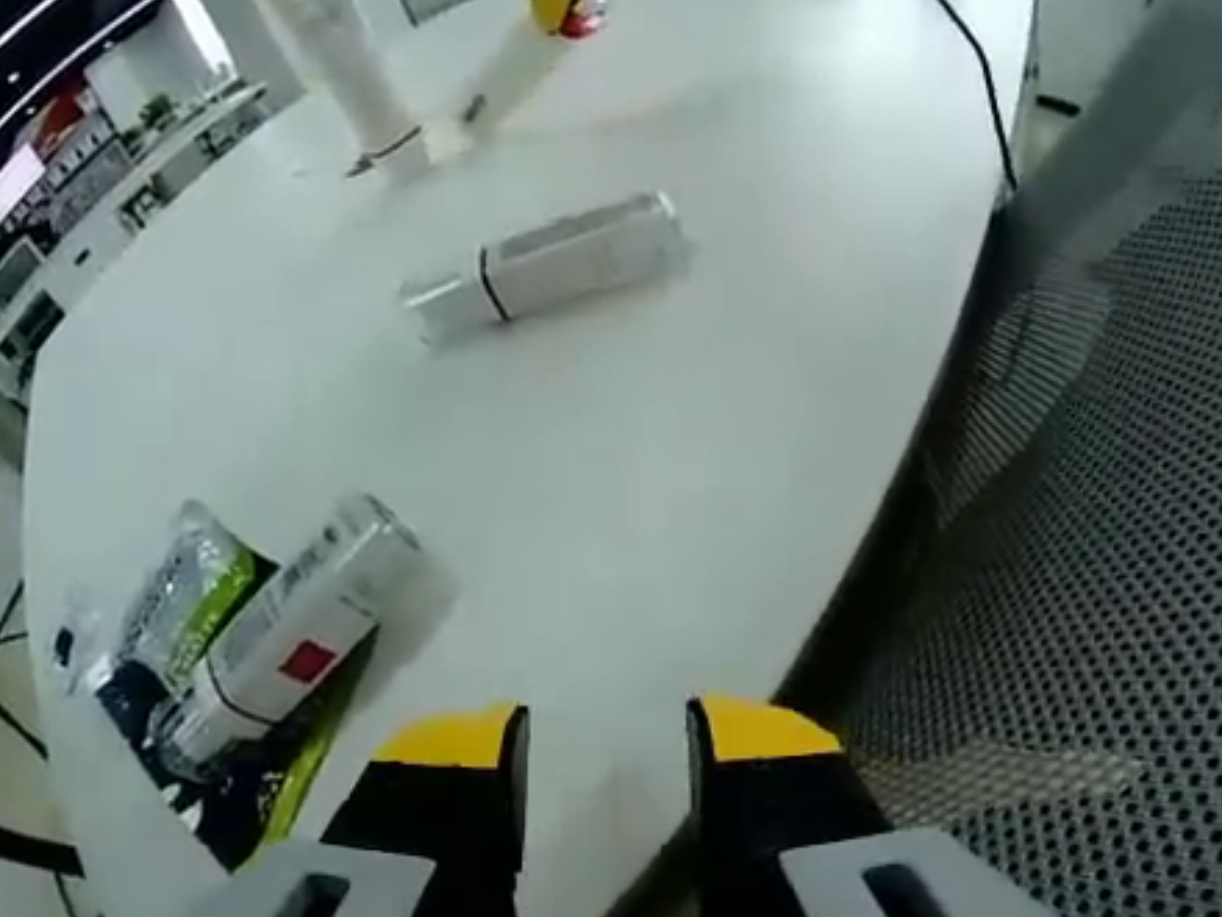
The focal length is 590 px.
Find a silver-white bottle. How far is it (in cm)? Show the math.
Position in the image: (545, 262)
Edges: (531, 229), (555, 309)
Apparent span = sqrt((555 - 531)**2 + (309 - 229)**2) = 84 px
Actual span ~ 3.6 cm
Depth = focal length * actual span / apparent span = 590 * 3.6 / 84 = 25.3 cm
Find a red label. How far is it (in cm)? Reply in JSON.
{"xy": [309, 659], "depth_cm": 15.7}
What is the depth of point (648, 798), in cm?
12.7
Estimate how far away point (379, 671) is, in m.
0.168
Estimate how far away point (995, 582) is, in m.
0.129
